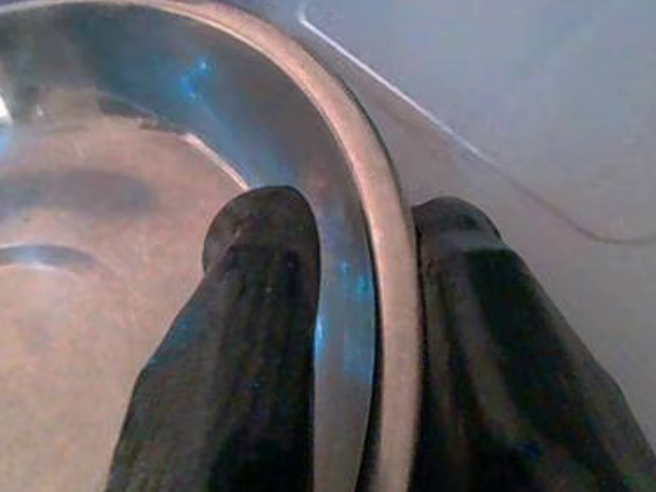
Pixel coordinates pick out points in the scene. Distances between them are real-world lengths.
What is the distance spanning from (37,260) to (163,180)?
0.034m

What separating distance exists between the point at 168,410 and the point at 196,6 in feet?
0.277

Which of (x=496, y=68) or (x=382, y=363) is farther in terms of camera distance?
(x=496, y=68)

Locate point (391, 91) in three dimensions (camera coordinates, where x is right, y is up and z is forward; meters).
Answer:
(0.013, 0.032, 0.146)

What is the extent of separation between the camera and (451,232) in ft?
0.270

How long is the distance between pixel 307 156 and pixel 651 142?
2.19 inches

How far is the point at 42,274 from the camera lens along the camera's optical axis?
0.150 m

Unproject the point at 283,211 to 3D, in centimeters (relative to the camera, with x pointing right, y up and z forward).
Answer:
(-0.5, 0.4, 8.7)

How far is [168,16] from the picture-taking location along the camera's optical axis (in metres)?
0.127

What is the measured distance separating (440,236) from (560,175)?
48 mm

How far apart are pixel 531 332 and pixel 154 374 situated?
0.035 metres

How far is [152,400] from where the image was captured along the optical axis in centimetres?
6.4

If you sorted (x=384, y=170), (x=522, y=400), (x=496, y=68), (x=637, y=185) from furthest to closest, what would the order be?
(x=496, y=68) > (x=637, y=185) > (x=384, y=170) > (x=522, y=400)

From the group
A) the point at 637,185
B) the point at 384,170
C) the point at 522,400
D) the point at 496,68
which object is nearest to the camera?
the point at 522,400

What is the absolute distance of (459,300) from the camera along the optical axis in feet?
0.234

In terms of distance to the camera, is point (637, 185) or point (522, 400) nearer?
point (522, 400)

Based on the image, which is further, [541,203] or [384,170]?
[541,203]

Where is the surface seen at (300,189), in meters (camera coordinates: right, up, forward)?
(-0.004, 0.009, 0.117)

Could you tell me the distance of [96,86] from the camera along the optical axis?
0.151 m

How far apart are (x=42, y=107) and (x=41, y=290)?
1.66 inches

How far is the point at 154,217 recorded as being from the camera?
0.145 m

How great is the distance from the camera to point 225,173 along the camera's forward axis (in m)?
0.140

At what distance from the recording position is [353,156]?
0.095 m
